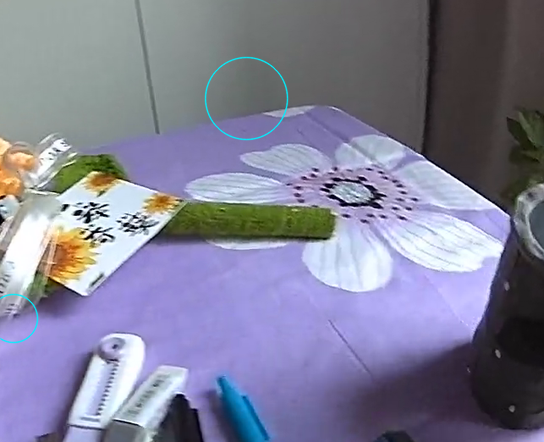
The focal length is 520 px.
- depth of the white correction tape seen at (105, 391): 0.24 meters
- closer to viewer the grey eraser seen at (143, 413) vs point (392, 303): the grey eraser seen at (143, 413)
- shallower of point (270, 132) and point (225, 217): point (225, 217)
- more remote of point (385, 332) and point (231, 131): point (231, 131)
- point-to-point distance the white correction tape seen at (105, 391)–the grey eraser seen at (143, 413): 0.03 meters
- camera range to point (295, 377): 0.26 meters
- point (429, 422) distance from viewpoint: 0.24 meters
